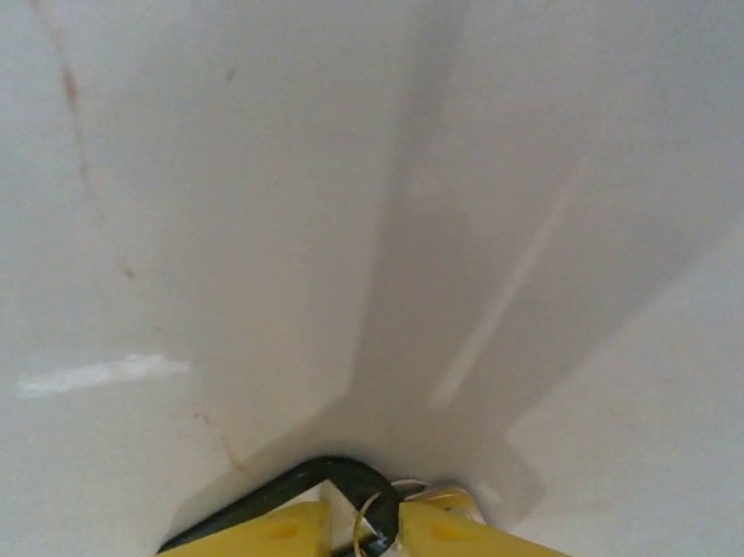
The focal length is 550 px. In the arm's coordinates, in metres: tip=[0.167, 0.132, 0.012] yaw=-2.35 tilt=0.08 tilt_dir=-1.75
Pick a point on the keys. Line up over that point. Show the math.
Keys: at (348, 474)
Going straight down, the gripper lands at: (365, 528)
Offset right in the picture ≈ -0.003 m
Offset up in the picture ≈ 0.013 m
Picture right, in the arm's axes = (cos(yaw), sin(yaw)) = (cos(-2.35), sin(-2.35)) = (-0.703, -0.711)
Picture up, in the arm's axes = (-sin(yaw), cos(yaw)) = (0.711, -0.703)
Move = offset right × picture right + offset up × picture up = -0.003 × (-0.703, -0.711) + 0.013 × (0.711, -0.703) = (0.011, -0.007) m
Target = tip + move = (0.167, 0.132) + (0.011, -0.007) = (0.178, 0.125) m
Length of the move = √(0.011² + (-0.007)²) = 0.013 m
Lined up before moving (within 0.02 m)? 0.013 < 0.02, so yes
